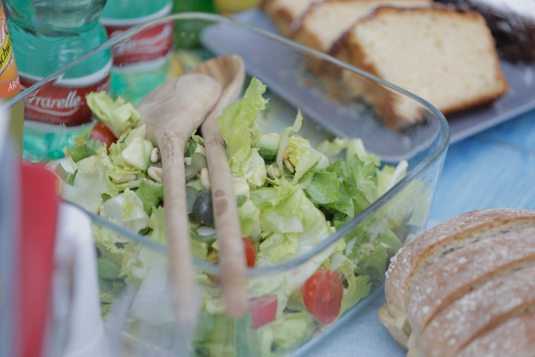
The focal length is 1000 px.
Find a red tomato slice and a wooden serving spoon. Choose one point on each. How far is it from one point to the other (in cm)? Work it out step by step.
Red tomato slice: at (324, 295), depth ≈ 74.7 cm
Wooden serving spoon: at (224, 183), depth ≈ 75.9 cm
Offset in the image plane ≈ 11.2 cm
Depth offset = 75.9 - 74.7 = 1.2 cm
Straight-line distance = √(offset in the image plane² + depth offset²) = √(11.2² + 1.2²) = 11.3 cm
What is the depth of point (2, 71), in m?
0.825
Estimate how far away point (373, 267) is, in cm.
79.8
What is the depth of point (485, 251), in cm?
75.0
